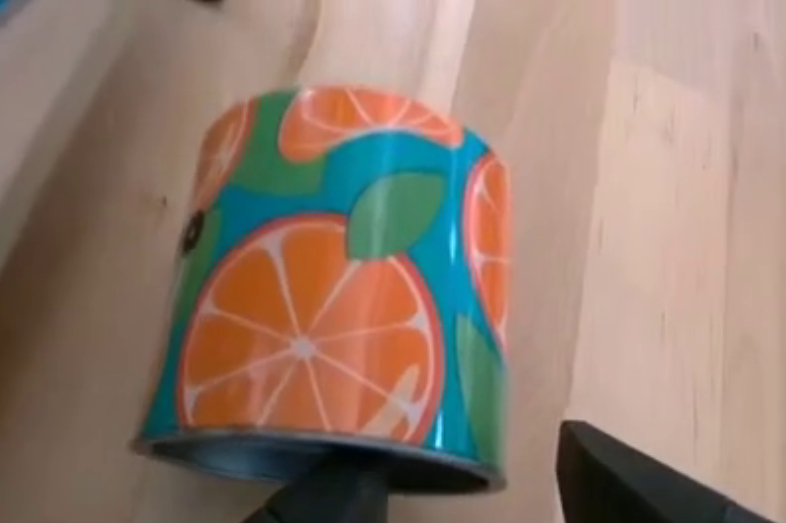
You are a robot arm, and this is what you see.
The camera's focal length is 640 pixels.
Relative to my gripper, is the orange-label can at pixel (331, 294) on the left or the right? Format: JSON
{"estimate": "left"}
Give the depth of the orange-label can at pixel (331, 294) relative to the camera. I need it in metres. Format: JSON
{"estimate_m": 0.089}
